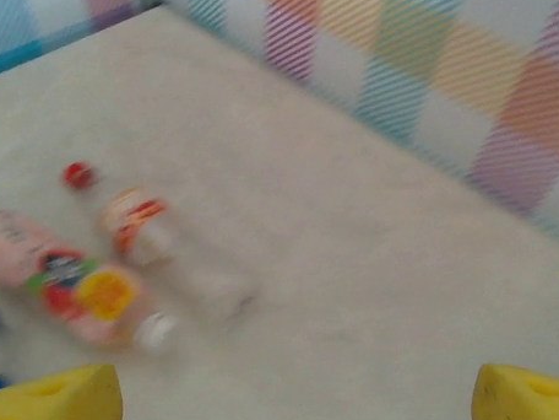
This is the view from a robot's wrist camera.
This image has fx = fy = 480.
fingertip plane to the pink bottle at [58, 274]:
25.9 centimeters
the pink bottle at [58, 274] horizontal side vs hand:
left
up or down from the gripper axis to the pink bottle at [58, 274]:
down
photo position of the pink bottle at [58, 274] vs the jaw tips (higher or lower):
higher
